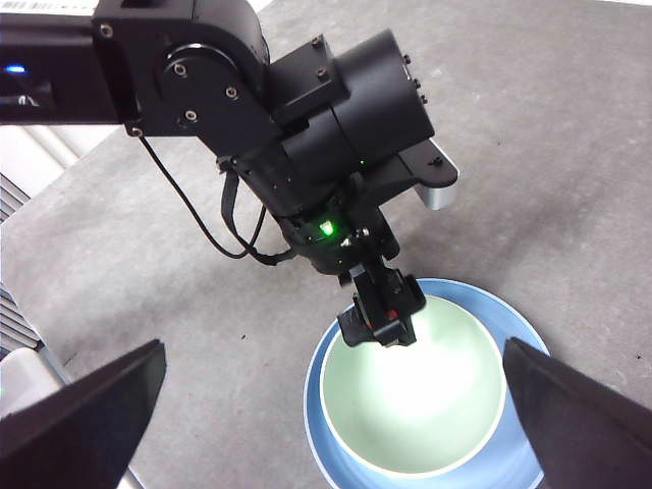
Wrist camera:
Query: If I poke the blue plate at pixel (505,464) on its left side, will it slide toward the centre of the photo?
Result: no
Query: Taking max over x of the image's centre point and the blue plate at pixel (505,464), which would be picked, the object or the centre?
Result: the object
